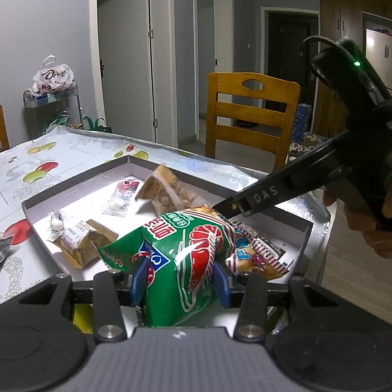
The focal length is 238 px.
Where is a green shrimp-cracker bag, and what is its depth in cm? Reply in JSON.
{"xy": [191, 257], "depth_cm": 13.2}
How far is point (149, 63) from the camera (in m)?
2.175
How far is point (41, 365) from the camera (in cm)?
4.0
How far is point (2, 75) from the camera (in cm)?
98.6
